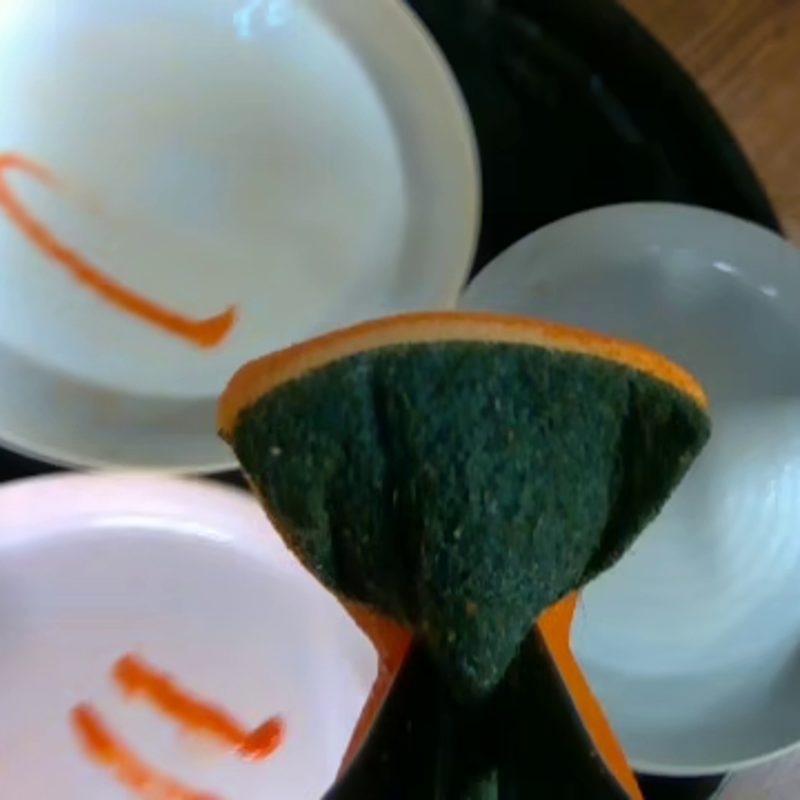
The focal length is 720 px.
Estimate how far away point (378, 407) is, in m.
0.080
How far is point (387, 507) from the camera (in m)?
0.080
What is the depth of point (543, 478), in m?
0.080
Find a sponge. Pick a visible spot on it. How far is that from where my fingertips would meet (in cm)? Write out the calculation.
Where the fingertips would meet: at (476, 656), depth ≈ 9.5 cm
Sponge: at (465, 445), depth ≈ 7.8 cm
Ahead = object depth - fingertip depth = 7.8 - 9.5 = -1.7 cm
Right of the fingertips ≈ -0.1 cm
Down from the fingertips ≈ -2.9 cm
Total distance = √(ahead² + right² + down²) = √((-1.7)² + (-0.1)² + (-2.9)²) = 3.4 cm
